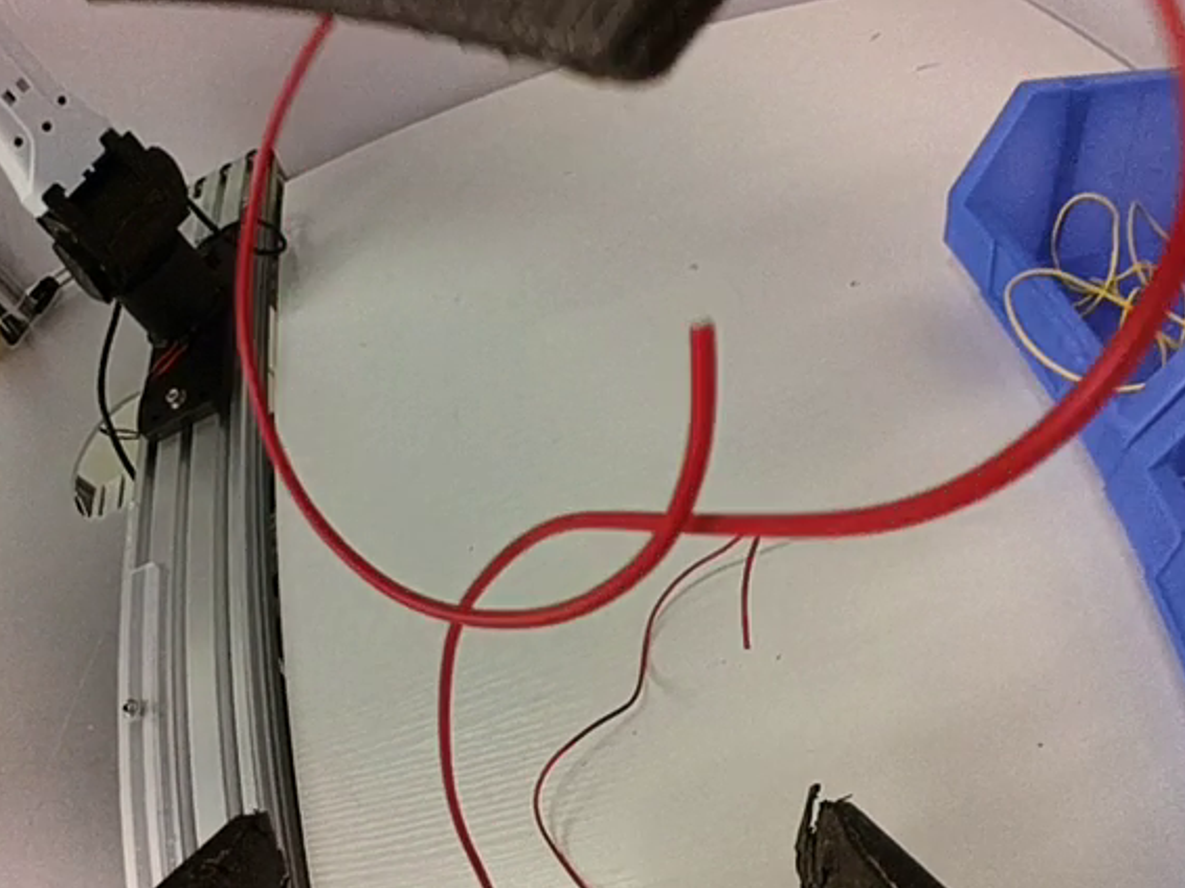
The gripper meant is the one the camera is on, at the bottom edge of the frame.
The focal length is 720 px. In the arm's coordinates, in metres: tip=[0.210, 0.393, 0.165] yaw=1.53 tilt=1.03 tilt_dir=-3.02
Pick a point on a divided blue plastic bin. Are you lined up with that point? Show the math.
Divided blue plastic bin: at (1068, 135)
Going straight down, the gripper lands at: (666, 872)
Error right in the image ≈ 0.237 m
Error up in the image ≈ 0.263 m
Image right, in the arm's axes = (cos(yaw), sin(yaw)) = (cos(1.53), sin(1.53)) = (0.041, 0.999)
Image up, in the arm's axes = (-sin(yaw), cos(yaw)) = (-0.999, 0.041)
Move = error right * image right + error up * image up = 0.237 * (0.041, 0.999) + 0.263 * (-0.999, 0.041) = (-0.253, 0.248) m
New position = tip + move = (0.210, 0.393) + (-0.253, 0.248) = (-0.043, 0.641) m
Length of the move = sqrt((-0.253)^2 + 0.248^2) = 0.354 m
Lined up (within 0.02 m)? 0.354 >= 0.02, so no
